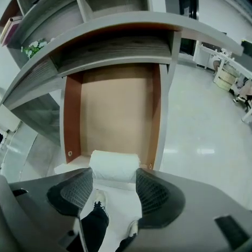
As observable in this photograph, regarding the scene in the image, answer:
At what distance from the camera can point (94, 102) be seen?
17.5 centimetres

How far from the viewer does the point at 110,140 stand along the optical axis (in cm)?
17.8

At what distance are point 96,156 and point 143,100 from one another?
5.37 inches

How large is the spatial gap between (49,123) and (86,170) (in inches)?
32.56

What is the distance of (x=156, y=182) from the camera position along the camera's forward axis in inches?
2.34

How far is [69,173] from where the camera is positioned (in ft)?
0.218

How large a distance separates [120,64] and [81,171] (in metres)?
0.215

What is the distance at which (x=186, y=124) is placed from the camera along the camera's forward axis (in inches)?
23.47

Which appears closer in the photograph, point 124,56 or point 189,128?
point 124,56

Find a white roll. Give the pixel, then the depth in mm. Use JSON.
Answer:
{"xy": [113, 165], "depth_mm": 95}

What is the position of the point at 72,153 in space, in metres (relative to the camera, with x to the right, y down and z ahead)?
(-0.122, 0.064, 0.156)

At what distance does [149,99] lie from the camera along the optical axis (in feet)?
0.533

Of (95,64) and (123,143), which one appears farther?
(123,143)

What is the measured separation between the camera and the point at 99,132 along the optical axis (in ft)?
0.589

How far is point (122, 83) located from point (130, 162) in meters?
0.154

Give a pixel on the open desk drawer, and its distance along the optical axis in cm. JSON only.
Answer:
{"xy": [118, 110], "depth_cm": 17.1}

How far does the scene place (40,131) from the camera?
1.590 feet

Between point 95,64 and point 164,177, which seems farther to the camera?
point 95,64

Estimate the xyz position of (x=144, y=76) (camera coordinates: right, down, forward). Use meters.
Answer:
(0.041, -0.106, 0.158)
